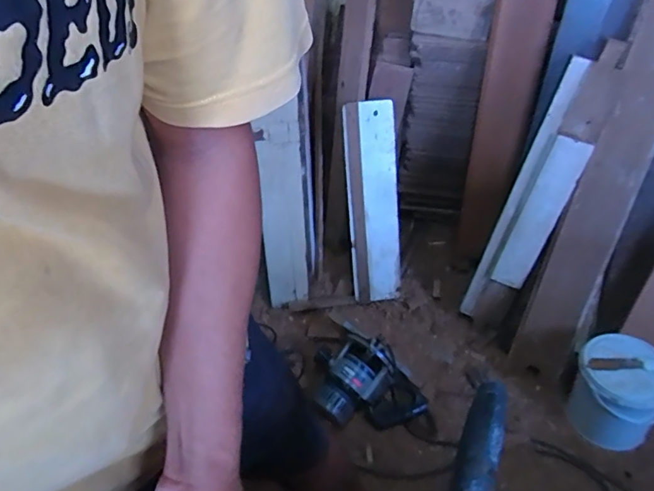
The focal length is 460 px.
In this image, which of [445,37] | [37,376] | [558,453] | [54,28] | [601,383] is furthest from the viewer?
[445,37]

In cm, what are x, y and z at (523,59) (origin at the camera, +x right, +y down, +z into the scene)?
(46.7, -44.4, 108.2)

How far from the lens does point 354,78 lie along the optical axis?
1259 mm

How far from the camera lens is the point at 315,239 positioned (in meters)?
1.493

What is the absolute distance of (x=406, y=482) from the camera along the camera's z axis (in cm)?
111.4

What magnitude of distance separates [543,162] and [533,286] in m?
0.324

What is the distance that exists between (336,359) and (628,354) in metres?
0.666

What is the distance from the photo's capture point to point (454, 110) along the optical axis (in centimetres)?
129.1

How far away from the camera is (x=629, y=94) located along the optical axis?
0.936m

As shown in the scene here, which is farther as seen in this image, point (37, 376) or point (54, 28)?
point (37, 376)

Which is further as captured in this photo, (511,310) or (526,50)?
(511,310)

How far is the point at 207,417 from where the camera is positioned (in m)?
0.356

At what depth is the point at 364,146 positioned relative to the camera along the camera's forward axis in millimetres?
1302

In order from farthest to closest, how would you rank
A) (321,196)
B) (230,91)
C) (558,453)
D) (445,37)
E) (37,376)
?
(321,196)
(445,37)
(558,453)
(230,91)
(37,376)

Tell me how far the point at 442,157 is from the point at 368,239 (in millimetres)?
351

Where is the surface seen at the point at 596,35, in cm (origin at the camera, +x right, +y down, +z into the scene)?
(53.6, -41.7, 90.1)

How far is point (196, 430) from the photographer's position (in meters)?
0.355

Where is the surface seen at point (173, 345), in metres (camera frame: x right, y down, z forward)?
(-0.119, 0.077, 0.360)

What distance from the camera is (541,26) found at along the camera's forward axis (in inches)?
40.76

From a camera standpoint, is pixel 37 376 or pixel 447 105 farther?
pixel 447 105

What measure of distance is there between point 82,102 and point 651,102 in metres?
1.060

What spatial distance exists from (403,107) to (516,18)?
37.1cm

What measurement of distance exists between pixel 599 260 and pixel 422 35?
27.93 inches
